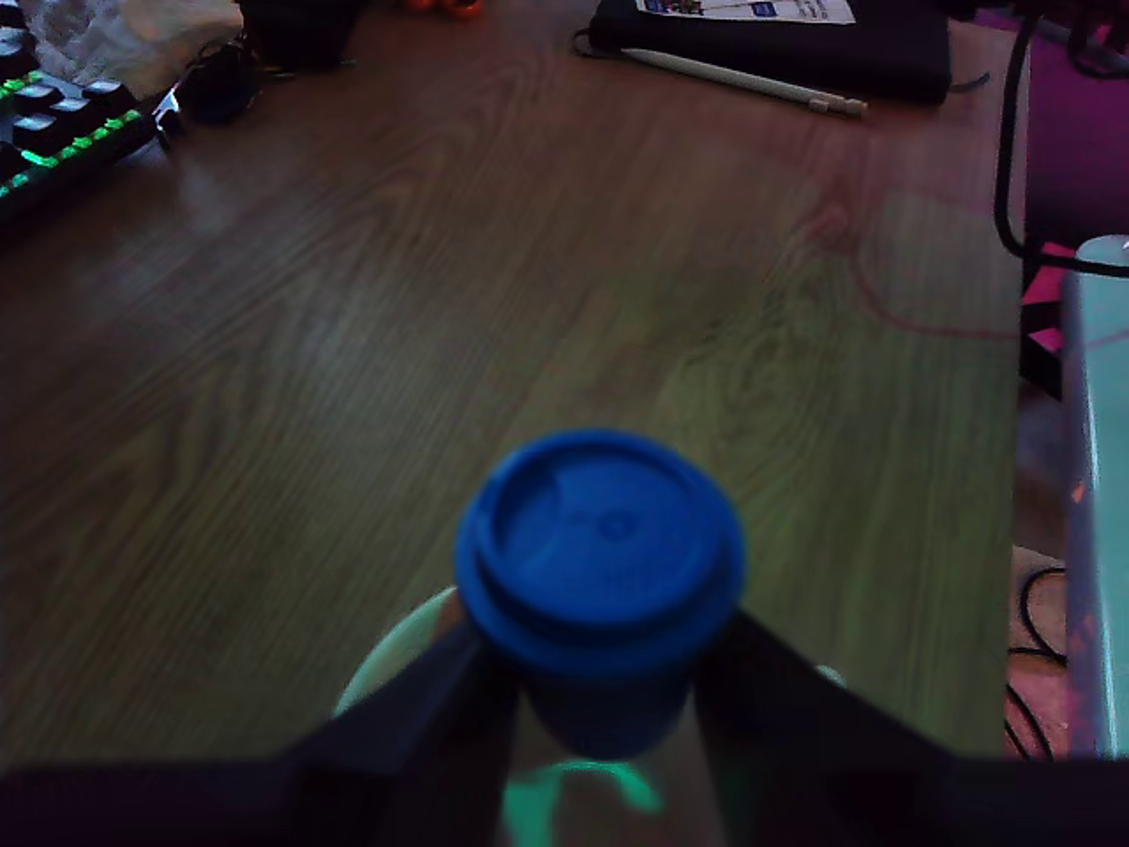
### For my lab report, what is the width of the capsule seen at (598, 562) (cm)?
3.3 centimeters

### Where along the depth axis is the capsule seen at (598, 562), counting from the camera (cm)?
9.3 centimeters

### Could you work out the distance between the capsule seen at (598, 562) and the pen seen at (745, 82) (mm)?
436 millimeters

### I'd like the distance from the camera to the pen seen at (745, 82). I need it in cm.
45.9 centimeters

